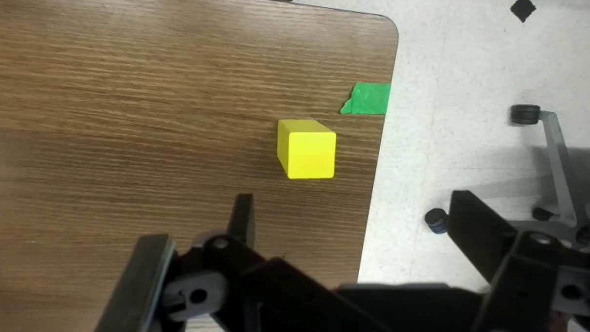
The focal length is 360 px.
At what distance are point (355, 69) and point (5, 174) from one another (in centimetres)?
27.2

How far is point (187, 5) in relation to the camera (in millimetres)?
250

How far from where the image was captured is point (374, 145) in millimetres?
300

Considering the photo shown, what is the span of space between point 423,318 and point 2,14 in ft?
0.987

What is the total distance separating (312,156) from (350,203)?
0.303ft

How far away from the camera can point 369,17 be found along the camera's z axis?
26.9 centimetres

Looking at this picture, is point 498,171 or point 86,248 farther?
point 498,171

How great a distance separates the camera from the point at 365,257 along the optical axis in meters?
1.119

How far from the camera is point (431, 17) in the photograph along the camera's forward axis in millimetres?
955

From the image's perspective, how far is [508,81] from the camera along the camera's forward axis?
102.7 cm

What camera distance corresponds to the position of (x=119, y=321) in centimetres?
8.1

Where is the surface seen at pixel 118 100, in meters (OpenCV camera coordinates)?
(-0.128, -0.047, 0.259)

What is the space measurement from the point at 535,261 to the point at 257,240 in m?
0.232

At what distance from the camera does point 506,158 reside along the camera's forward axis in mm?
1089

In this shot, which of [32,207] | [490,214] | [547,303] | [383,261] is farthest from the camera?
[383,261]

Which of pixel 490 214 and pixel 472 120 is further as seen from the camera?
pixel 472 120

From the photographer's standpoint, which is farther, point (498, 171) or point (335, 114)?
point (498, 171)

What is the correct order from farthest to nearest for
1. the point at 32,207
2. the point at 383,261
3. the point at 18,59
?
the point at 383,261 > the point at 32,207 > the point at 18,59

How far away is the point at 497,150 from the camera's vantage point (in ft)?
3.537

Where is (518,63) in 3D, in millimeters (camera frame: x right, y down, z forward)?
(625, -286, 1018)

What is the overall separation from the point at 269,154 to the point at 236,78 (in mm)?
63

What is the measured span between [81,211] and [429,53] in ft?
3.086

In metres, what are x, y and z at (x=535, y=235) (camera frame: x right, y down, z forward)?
(0.080, 0.023, 0.121)
